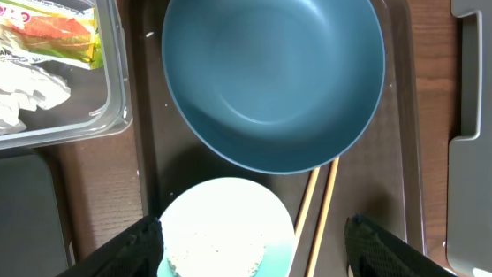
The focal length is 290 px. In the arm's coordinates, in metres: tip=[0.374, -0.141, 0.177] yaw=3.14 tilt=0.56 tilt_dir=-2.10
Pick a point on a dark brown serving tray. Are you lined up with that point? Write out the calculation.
Dark brown serving tray: at (378, 177)
Spot straight below the gripper: (192, 167)
Gap right in the picture ~ 0.210 m
Gap up in the picture ~ -0.016 m
Picture right, in the arm's axes = (cos(yaw), sin(yaw)) = (cos(3.14), sin(3.14)) = (-1.000, 0.002)
Picture up, in the arm's axes = (-sin(yaw), cos(yaw)) = (-0.002, -1.000)
Move = gap right * picture right + gap up * picture up = 0.210 * (-1.000, 0.002) + (-0.016) * (-0.002, -1.000) = (-0.210, 0.016) m
Goal = tip + move = (0.374, -0.141) + (-0.210, 0.016) = (0.164, -0.125) m
Distance to move = sqrt((-0.210)**2 + 0.016**2) = 0.211 m
Lined up (within 0.02 m)? 0.211 >= 0.02, so no
